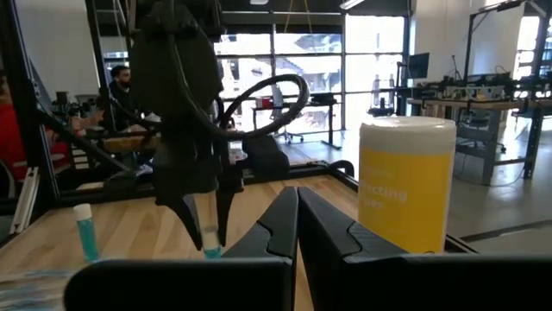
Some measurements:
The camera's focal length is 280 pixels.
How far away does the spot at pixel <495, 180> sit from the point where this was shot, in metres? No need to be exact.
2.88
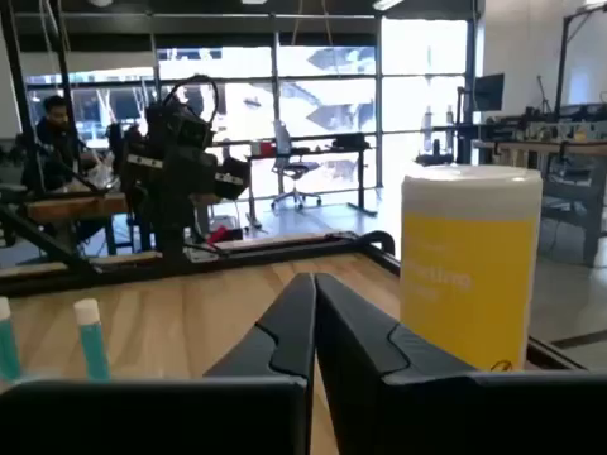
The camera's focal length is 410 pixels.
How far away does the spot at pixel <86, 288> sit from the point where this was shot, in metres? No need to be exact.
0.68
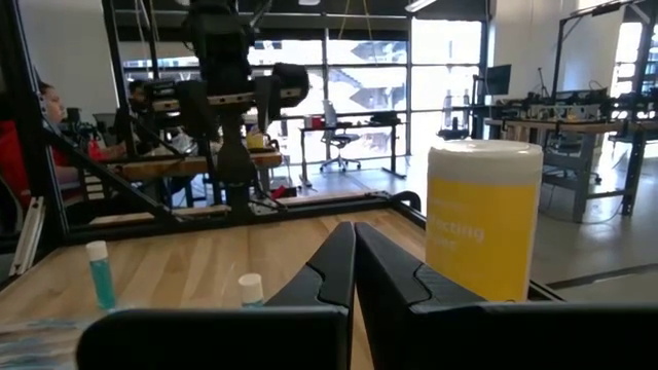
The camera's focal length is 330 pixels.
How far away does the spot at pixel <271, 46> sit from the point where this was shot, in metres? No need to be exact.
4.36
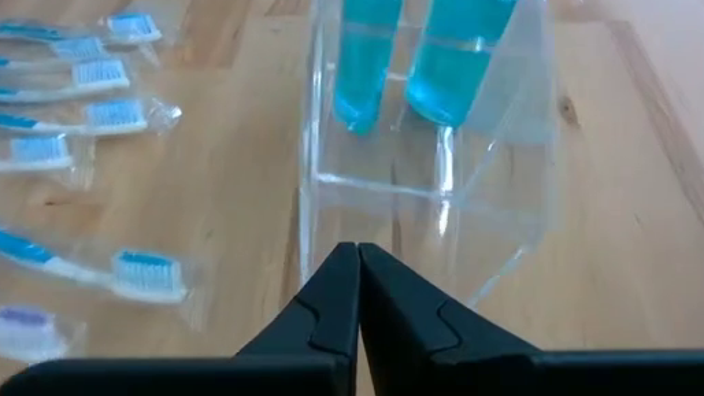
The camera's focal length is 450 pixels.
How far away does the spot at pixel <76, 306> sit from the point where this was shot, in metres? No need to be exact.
0.18
